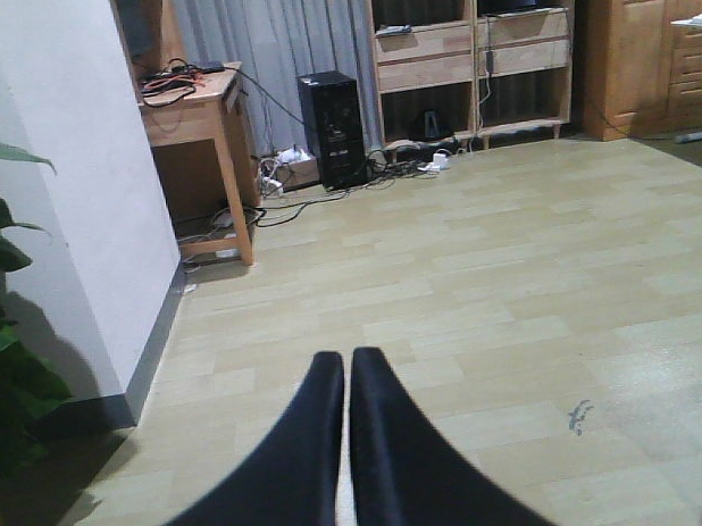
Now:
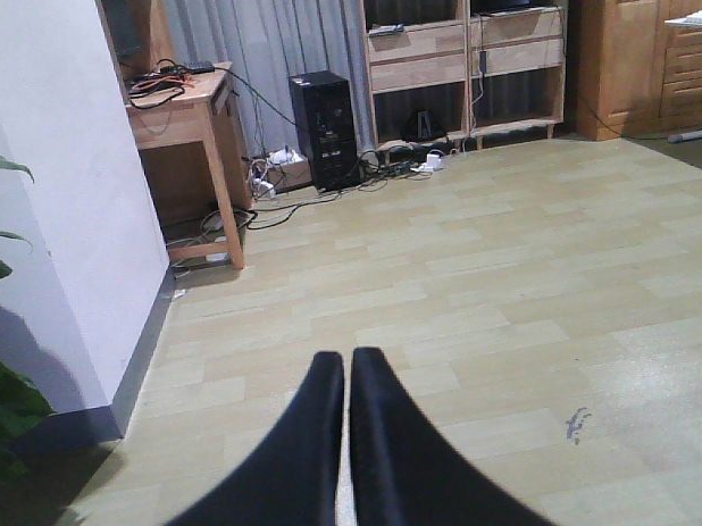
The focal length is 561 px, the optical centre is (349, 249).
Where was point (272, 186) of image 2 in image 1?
[280, 185]
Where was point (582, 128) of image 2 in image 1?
[588, 129]
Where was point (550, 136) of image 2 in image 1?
[557, 137]
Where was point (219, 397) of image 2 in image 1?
[230, 387]
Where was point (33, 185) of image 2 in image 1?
[54, 178]
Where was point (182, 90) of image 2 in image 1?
[193, 89]
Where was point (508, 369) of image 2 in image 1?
[512, 363]
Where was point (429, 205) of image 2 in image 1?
[436, 203]
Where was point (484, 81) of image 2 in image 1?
[491, 81]
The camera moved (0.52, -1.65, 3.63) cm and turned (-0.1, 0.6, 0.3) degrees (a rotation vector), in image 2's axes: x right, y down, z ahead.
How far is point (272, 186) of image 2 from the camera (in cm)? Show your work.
Same point in image 1: (280, 185)
Lens distortion: small
Without the rotation = (280, 185) rotated by (0.1, -0.6, -0.3) degrees = (274, 184)
Parallax in x = 274 − 272 = 2 px, too small to triangulate
Depth ≈ 319.9 cm
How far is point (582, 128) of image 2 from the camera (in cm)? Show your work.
Same point in image 1: (588, 129)
Lens distortion: small
Without the rotation = (588, 129) rotated by (0.1, -0.6, -0.3) degrees = (581, 127)
Parallax in x = 581 − 582 = -1 px, too small to triangulate
Depth ≈ 353.6 cm
